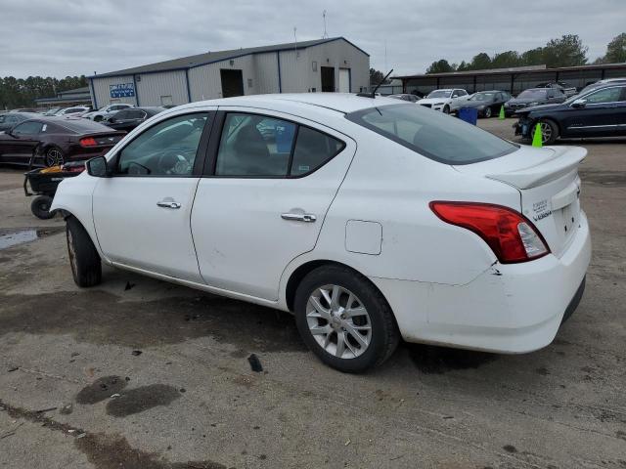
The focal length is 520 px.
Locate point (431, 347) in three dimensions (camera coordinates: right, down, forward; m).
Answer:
(0.80, 0.76, 3.48)

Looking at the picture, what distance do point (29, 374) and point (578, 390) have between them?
3.38m

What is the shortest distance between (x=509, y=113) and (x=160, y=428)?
1111 inches

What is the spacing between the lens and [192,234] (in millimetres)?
3623

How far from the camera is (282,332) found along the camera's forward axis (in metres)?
3.83

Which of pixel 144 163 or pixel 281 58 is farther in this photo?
pixel 281 58

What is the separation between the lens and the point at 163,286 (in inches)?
191

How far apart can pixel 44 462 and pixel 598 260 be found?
4792 mm

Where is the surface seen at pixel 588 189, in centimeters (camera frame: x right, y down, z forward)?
(449, -74, 842)

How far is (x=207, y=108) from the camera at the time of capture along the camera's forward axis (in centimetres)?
366

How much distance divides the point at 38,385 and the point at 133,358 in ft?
1.91

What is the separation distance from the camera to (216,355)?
353cm

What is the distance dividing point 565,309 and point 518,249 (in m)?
0.56

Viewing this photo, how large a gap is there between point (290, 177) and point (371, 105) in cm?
81

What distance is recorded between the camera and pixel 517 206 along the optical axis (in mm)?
2533

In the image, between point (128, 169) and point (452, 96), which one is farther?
point (452, 96)

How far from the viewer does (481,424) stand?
8.80 feet

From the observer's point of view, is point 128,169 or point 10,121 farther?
point 10,121

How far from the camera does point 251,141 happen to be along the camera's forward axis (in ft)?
11.4

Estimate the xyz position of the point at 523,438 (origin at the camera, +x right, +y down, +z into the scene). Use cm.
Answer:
(104, 101, 256)

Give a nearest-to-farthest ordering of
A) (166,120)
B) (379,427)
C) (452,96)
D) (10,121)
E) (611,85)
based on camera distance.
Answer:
(379,427)
(166,120)
(611,85)
(10,121)
(452,96)

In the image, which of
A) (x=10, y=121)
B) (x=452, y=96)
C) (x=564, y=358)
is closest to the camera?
(x=564, y=358)

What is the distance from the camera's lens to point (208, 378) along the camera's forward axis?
127 inches
